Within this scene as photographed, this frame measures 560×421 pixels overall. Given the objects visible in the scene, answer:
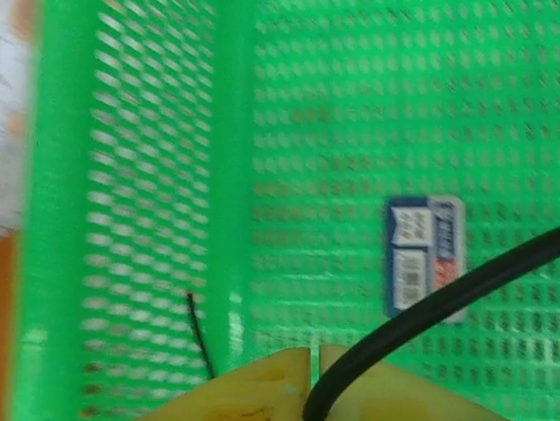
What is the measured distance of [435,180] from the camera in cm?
22.8

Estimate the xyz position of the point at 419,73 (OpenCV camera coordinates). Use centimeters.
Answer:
(6.5, -6.4, 23.3)

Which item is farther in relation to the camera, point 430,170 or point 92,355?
point 430,170

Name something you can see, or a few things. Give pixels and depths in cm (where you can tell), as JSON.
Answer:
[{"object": "black cable", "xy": [514, 256]}, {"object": "small blue-and-white tag", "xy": [422, 254], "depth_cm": 22.7}]

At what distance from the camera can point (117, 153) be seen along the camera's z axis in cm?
19.2

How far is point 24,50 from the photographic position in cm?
29.7

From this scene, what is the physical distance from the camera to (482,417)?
6.7cm

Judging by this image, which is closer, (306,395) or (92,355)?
(306,395)

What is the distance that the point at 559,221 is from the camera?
0.213m

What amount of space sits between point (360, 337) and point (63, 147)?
146 mm

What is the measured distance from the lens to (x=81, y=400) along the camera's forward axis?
17.6 cm

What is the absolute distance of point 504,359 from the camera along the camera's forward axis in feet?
0.712

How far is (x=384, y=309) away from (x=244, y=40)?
0.147 m

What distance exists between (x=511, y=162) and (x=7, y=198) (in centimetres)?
26.3

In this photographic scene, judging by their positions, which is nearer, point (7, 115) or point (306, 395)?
point (306, 395)

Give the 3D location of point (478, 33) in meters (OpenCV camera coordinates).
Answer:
(0.091, -0.081, 0.227)

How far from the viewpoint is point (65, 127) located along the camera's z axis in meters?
0.173

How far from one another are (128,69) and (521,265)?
0.171m
